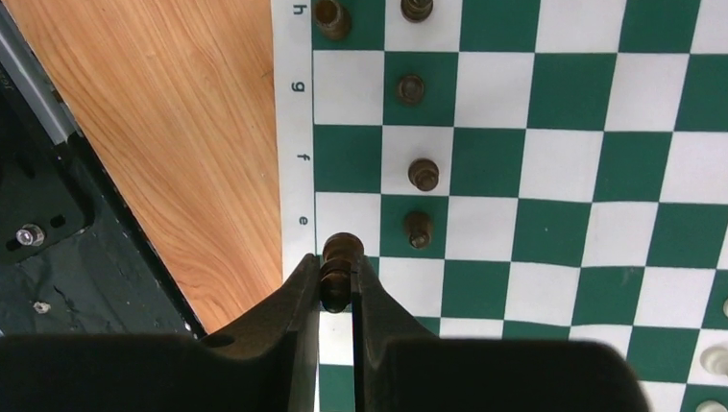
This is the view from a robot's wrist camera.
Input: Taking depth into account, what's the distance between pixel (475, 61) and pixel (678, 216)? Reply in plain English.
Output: Somewhere around 13.7 centimetres.
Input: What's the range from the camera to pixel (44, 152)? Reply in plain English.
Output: 22.4 centimetres or so.
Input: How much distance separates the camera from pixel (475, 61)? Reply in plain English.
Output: Looks like 20.7 centimetres.
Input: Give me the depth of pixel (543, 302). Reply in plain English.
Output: Roughly 23.9 centimetres.
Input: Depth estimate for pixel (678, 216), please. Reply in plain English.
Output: 22.2 centimetres or so.
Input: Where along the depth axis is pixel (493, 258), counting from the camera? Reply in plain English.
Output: Pixel (493, 258) sits about 23.5 centimetres away.
